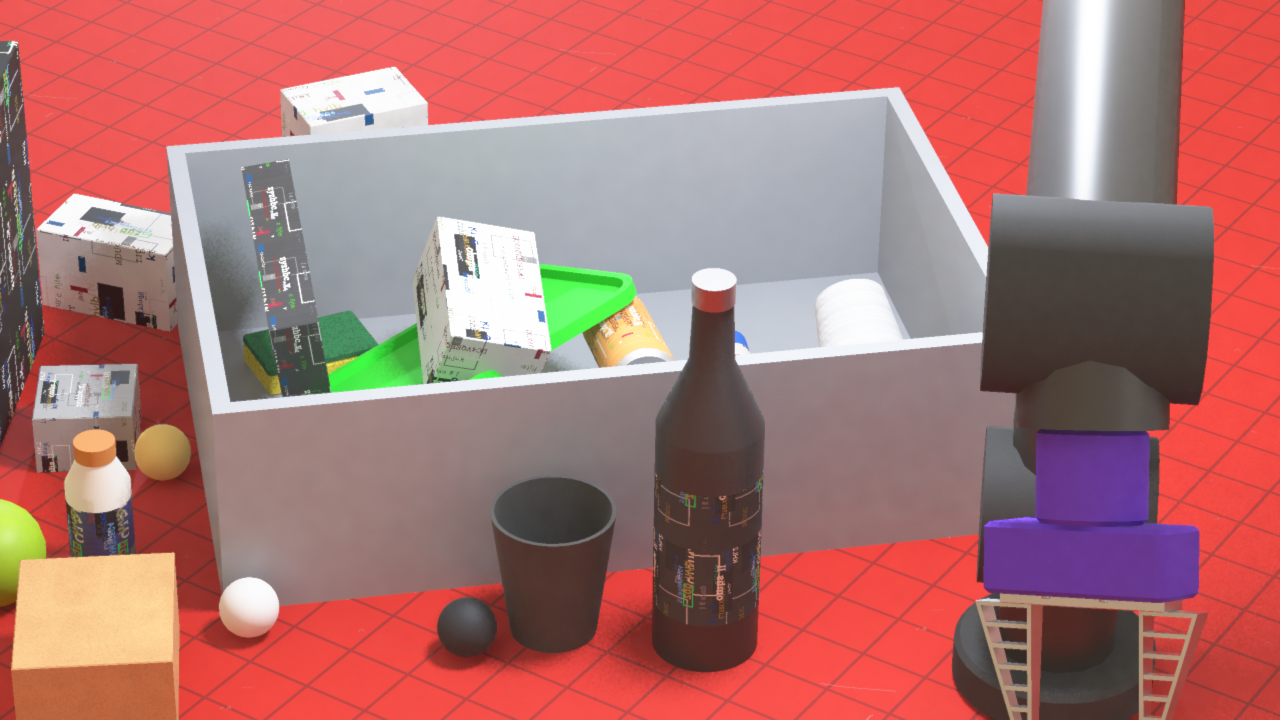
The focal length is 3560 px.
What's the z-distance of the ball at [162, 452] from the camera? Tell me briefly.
Depth: 2.70 meters.

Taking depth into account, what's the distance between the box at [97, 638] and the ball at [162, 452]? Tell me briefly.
0.29 meters or so.

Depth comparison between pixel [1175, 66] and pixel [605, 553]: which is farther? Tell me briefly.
Looks like pixel [605, 553].

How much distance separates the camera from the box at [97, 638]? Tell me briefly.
The depth is 2.44 meters.

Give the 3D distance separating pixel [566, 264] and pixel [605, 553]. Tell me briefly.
Close to 0.48 meters.

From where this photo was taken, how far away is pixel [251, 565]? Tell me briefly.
2.56 meters from the camera.

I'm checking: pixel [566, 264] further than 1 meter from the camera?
yes

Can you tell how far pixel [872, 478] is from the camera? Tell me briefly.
Looks like 2.63 meters.

